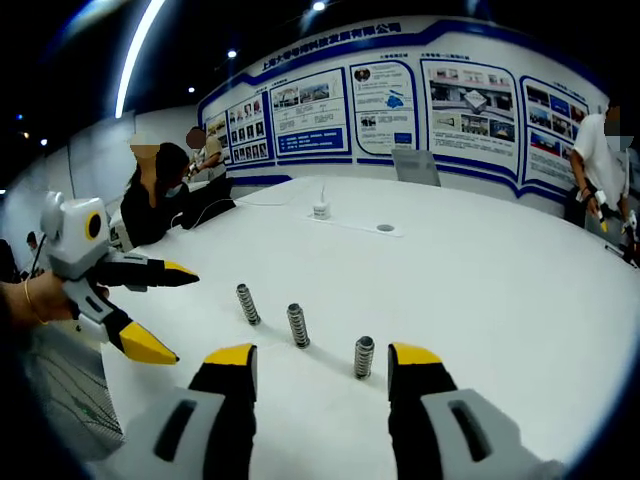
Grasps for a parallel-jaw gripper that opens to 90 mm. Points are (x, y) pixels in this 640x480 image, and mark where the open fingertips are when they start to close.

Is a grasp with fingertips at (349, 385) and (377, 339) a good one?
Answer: Yes

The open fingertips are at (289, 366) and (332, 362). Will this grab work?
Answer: No

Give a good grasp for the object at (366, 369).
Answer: [[340, 363], [383, 356]]

